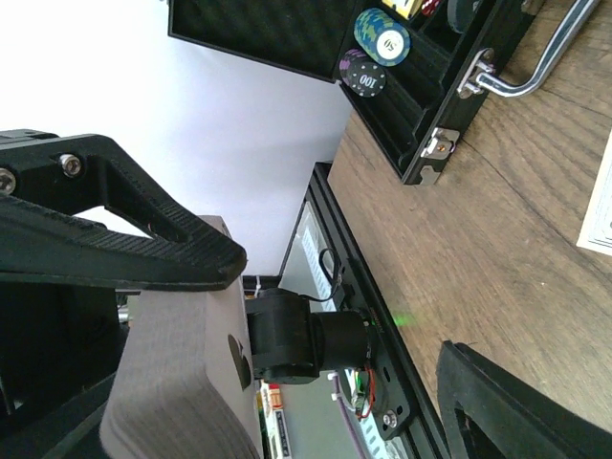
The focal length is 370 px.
So which is further, the spot at pixel (x=68, y=28) or the spot at pixel (x=98, y=199)?
A: the spot at pixel (x=68, y=28) B: the spot at pixel (x=98, y=199)
A
Hey, which is nearer the camera, the spot at pixel (x=196, y=352) or the spot at pixel (x=146, y=70)?
A: the spot at pixel (x=146, y=70) B: the spot at pixel (x=196, y=352)
B
What distance separates the spot at pixel (x=558, y=370) from the camera?
A: 0.219 m B: 0.861 m C: 1.709 m D: 0.434 m
A
Between the spot at pixel (x=483, y=54) and the spot at pixel (x=422, y=313), which is further from where the shot was taken?
A: the spot at pixel (x=483, y=54) B: the spot at pixel (x=422, y=313)
B
Estimate the real-world distance between the spot at pixel (x=558, y=370) and the spot at pixel (x=422, y=313).
A: 0.066 m B: 0.131 m C: 0.524 m D: 0.262 m
B
